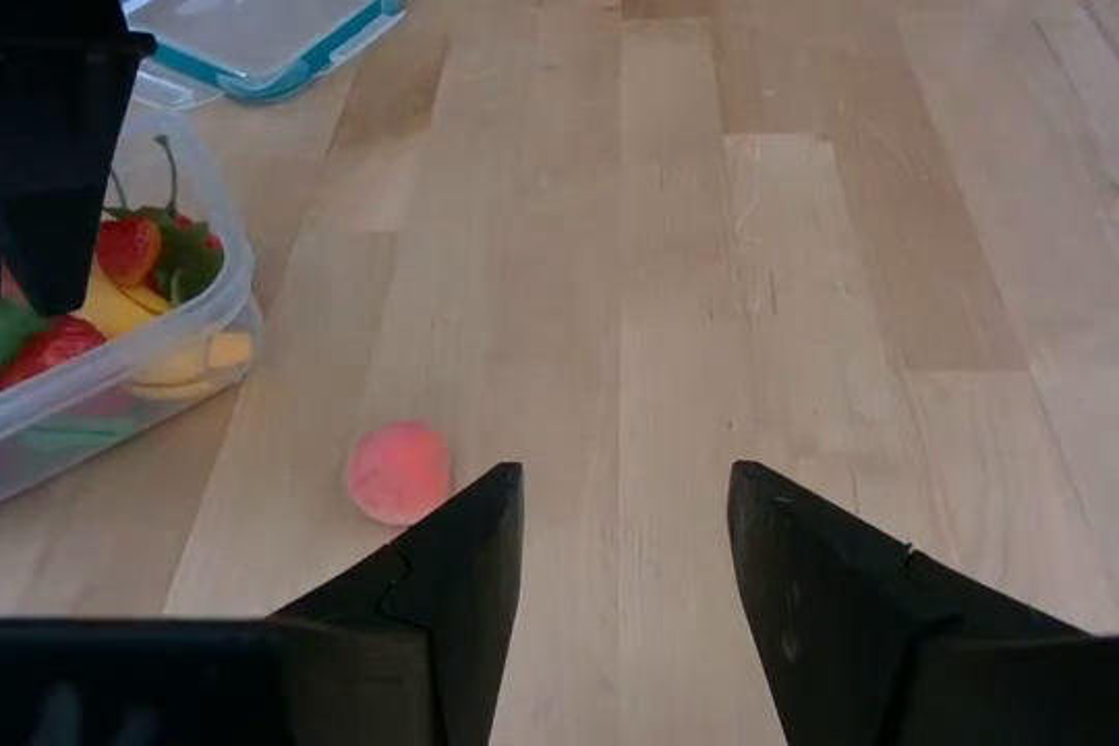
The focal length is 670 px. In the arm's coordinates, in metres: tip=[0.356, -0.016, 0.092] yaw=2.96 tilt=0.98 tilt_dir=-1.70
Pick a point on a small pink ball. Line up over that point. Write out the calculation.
Small pink ball: at (398, 475)
Spot straight below the gripper: (631, 653)
Offset right in the image: about -0.069 m
Offset up in the image: about 0.046 m
Image right, in the arm's axes = (cos(yaw), sin(yaw)) = (cos(2.96), sin(2.96)) = (-0.984, 0.181)
Image up, in the arm's axes = (-sin(yaw), cos(yaw)) = (-0.181, -0.984)
Move = offset right * image right + offset up * image up = -0.069 * (-0.984, 0.181) + 0.046 * (-0.181, -0.984) = (0.060, -0.058) m
Target = tip + move = (0.356, -0.016) + (0.060, -0.058) = (0.416, -0.074) m
Distance to move = sqrt(0.060^2 + (-0.058)^2) = 0.083 m
Lined up already (within 0.02 m)? 0.083 >= 0.02, so no
